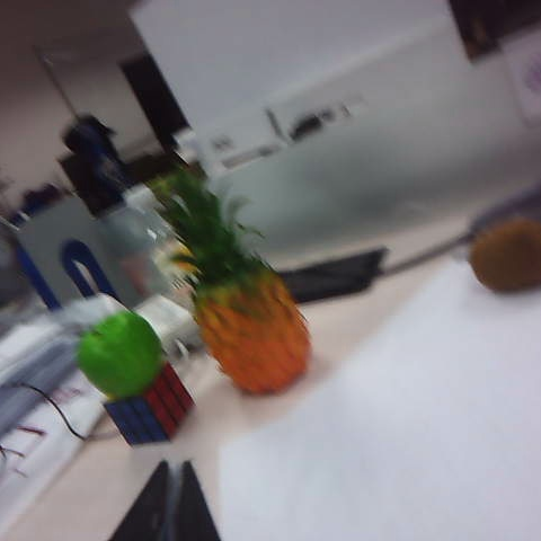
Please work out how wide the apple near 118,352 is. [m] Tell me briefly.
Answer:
Looks like 0.08 metres.
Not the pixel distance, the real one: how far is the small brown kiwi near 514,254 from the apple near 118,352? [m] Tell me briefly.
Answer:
Straight line: 0.36 metres.
